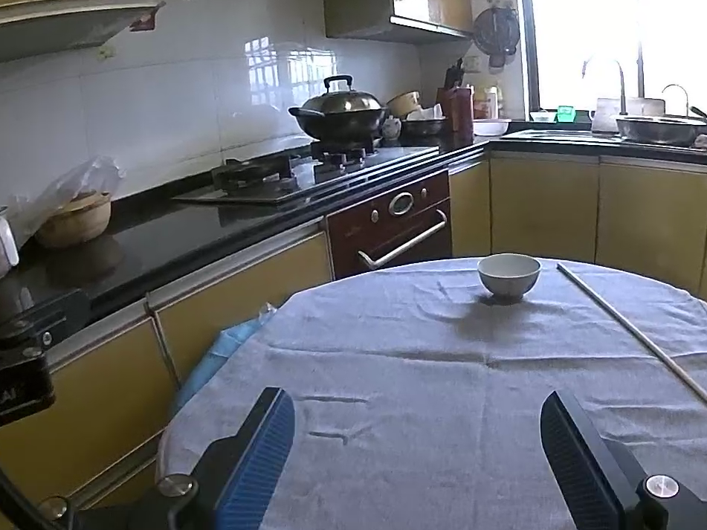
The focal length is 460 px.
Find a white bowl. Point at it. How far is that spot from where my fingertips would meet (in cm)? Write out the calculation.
Where the fingertips would meet: pixel (417, 399), depth ~ 12.9 cm
White bowl: pixel (507, 273), depth ~ 82.2 cm
Ahead = object depth - fingertip depth = 82.2 - 12.9 = 69.3 cm
Right of the fingertips ~ 17.0 cm
Down from the fingertips ~ -3.5 cm
Distance = sqrt(ahead**2 + right**2 + down**2) = sqrt(69.3**2 + 17.0**2 + (-3.5)**2) = 71.4 cm
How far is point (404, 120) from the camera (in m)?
1.920
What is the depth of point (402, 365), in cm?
63.2
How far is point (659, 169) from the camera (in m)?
1.401
